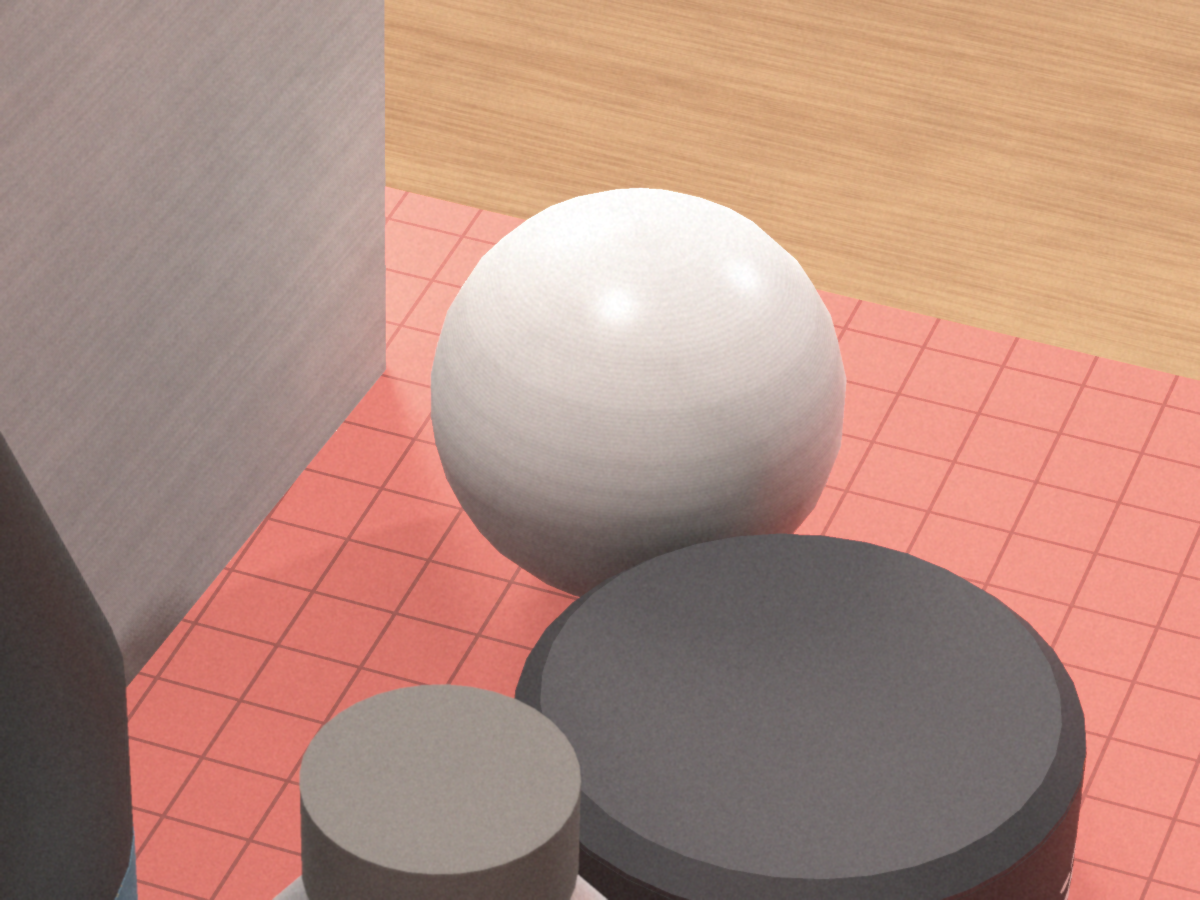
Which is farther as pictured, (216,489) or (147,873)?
(216,489)

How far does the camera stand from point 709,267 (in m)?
0.72

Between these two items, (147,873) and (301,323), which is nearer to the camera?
(147,873)

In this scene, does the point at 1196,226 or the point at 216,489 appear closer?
the point at 216,489

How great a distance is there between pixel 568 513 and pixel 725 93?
1566mm

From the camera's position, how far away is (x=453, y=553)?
76.1 cm

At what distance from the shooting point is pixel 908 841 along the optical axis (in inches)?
25.89

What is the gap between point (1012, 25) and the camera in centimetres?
232.3

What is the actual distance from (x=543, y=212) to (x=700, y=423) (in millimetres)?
50

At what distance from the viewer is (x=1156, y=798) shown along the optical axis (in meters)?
0.72

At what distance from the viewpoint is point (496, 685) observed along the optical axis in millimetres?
735

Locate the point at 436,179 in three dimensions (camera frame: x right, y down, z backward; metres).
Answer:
(-0.078, -0.129, -2.205)

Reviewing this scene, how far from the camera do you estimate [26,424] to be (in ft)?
2.20

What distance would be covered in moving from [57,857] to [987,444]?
306mm

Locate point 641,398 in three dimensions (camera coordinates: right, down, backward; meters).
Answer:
(0.006, -0.008, -0.707)

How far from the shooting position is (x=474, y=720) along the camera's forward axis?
1.638ft

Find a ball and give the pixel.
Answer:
(634, 386)

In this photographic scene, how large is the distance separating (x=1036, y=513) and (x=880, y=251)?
1400mm
